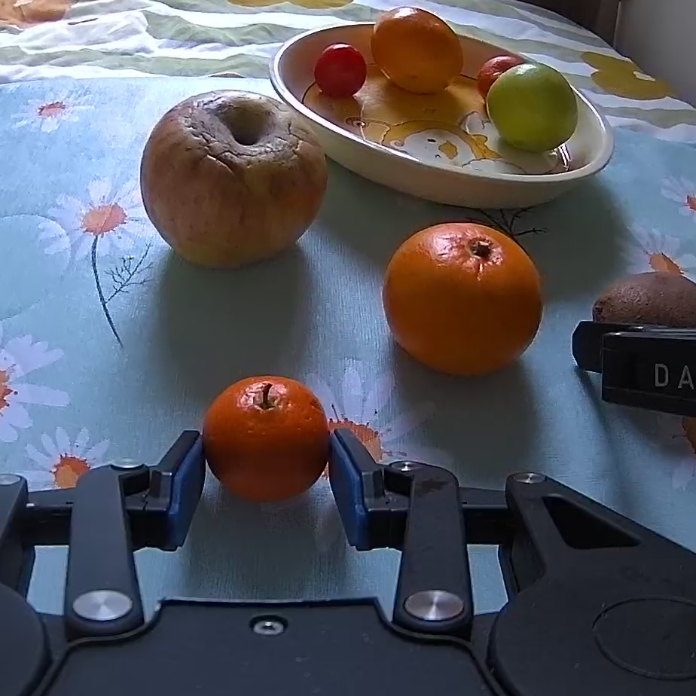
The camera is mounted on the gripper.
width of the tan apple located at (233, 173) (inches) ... 2.7
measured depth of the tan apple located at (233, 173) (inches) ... 7.3
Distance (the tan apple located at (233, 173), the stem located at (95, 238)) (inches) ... 3.5
